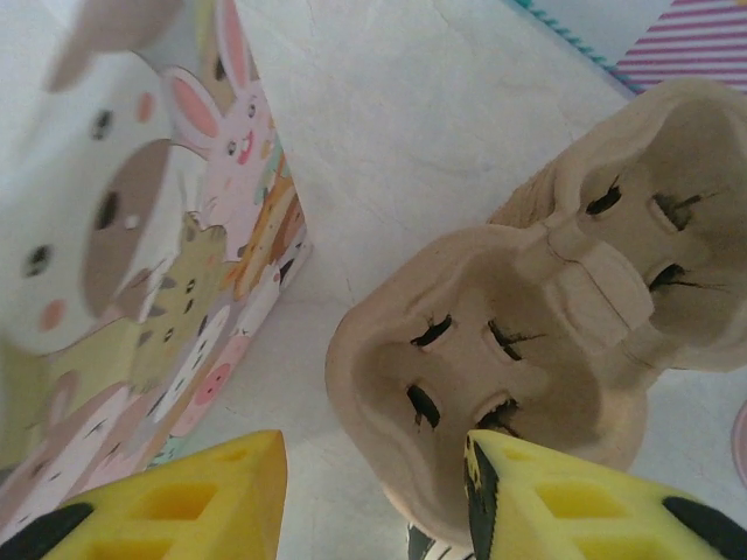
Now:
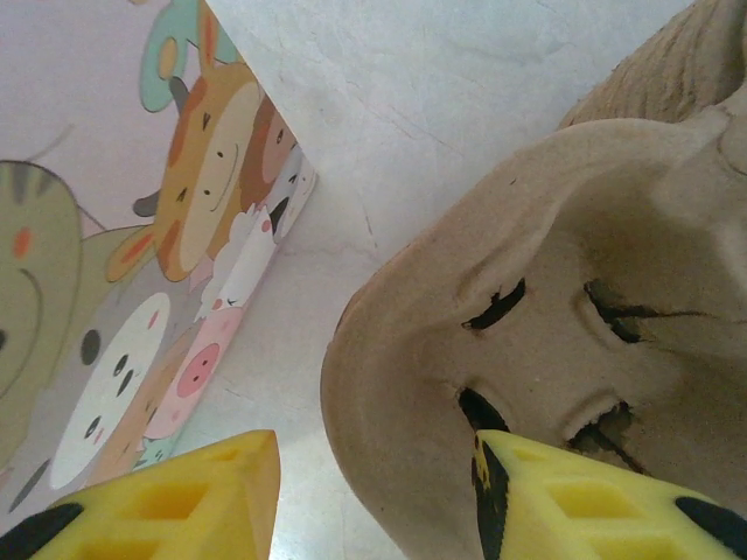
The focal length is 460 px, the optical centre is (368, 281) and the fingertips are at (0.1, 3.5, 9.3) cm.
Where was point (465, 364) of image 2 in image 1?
[412, 369]
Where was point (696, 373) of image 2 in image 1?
[554, 381]
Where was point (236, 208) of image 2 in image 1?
[267, 260]
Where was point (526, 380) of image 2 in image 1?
[452, 382]
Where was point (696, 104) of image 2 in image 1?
[538, 218]
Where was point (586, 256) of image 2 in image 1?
[488, 303]
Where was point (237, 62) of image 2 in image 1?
[288, 176]
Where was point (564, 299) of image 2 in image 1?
[476, 330]
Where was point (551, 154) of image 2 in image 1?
[456, 239]
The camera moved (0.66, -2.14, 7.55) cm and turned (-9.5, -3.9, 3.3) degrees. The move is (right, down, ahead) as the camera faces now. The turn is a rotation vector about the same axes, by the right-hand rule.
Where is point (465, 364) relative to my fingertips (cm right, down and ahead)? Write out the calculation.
In image 1: (412, 369)
Lens distortion: small
Without the rotation = (412, 369) rotated by (9.5, 3.9, -3.3) degrees = (446, 289)
Shift in y = 289 - 364 = -75 px
Pixels from centre = 289 - 281 = 8 px
Depth = (focal length · move down - pixels from centre · move ahead) / shift = (460 · (-2.14) - 8 · 7.55) / (-75) = (-984.4 - 60.4) / (-75) = -1044.8 / (-75) = 13.9 cm
Right of the camera = (x - centre x) · depth / focal length = (465 - 368) · 13.9 / 460 = 2.9 cm
Down from the camera = (y - centre y) · depth / focal length = (364 - 281) · 13.9 / 460 = 2.5 cm
Offset = (right, down, depth) - fingertips = (2.9, 2.5, 13.9) - (0.1, 3.5, 9.3) = (2.8, -1.0, 4.6) cm
Between the fingers? no
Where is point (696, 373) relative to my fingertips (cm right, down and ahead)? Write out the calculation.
In image 1: (554, 381)
Lens distortion: small
Without the rotation = (554, 381) rotated by (9.5, 3.9, -3.3) degrees = (591, 293)
Shift in x = 591 - 696 = -105 px
Pixels from centre = 591 - 368 = 223 px
Depth = (focal length · move right - pixels from centre · move ahead) / shift = (460 · 0.66 - 223 · 7.55) / (-105) = (303.6 - 1683.65) / (-105) = -1380.05 / (-105) = 13.1 cm
Right of the camera ≈ 9.5 cm
Down from the camera ≈ 2.7 cm
Offset = (right, down, depth) - fingertips = (9.5, 2.7, 13.1) - (0.1, 3.5, 9.3) = (9.4, -0.8, 3.8) cm
Between the fingers? no
